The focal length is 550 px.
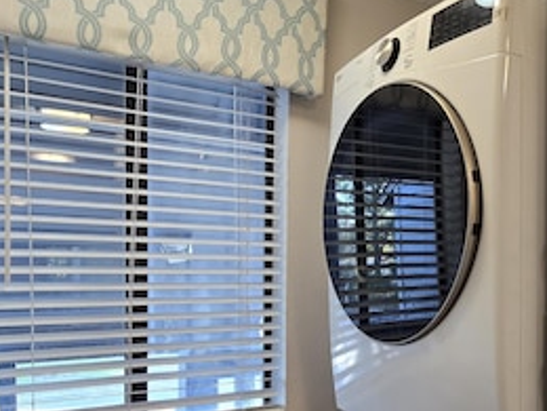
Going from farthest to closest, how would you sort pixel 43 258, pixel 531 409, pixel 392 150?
pixel 43 258, pixel 392 150, pixel 531 409

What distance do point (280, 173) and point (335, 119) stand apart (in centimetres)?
41

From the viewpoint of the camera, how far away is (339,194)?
1.46 meters

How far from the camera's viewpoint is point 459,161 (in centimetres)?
105

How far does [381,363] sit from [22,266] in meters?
1.00

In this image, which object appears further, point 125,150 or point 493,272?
point 125,150

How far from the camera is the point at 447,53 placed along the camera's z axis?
113 centimetres

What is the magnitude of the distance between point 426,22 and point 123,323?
46.0 inches

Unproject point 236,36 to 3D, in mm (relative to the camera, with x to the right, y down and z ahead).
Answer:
(-87, -484, 1781)

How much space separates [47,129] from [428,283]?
114 cm

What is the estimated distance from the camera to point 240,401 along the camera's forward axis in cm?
177

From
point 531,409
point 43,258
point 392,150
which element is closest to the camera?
point 531,409

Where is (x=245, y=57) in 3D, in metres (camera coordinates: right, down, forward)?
(-0.06, -0.43, 1.78)

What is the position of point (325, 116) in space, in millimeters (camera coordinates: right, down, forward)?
(195, -289, 1950)

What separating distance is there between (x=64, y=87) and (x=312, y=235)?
0.83 metres

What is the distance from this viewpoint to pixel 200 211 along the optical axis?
70.5 inches

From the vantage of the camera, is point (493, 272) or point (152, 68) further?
point (152, 68)

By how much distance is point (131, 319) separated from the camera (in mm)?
1648

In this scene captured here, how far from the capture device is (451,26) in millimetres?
1142

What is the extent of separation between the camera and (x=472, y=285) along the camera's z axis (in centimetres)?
101

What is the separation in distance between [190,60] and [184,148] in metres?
0.26

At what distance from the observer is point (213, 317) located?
1.78 m
